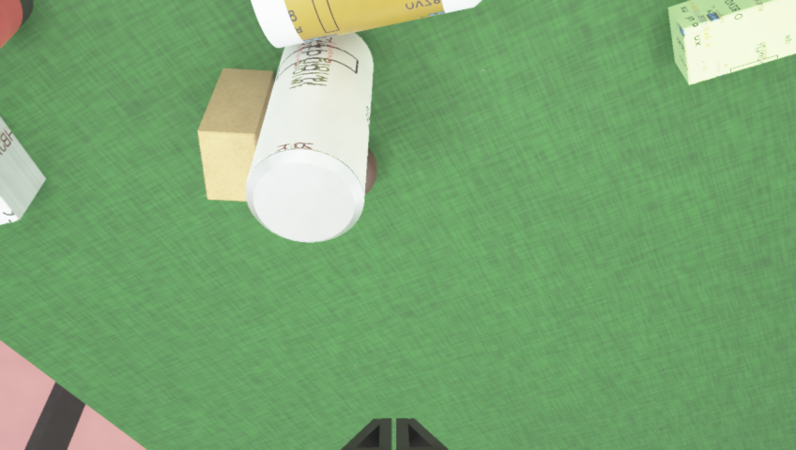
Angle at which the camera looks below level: 50 degrees
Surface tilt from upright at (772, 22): 90 degrees
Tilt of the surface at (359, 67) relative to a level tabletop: 90 degrees
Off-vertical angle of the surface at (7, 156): 0 degrees
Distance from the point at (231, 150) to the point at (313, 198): 8 centimeters
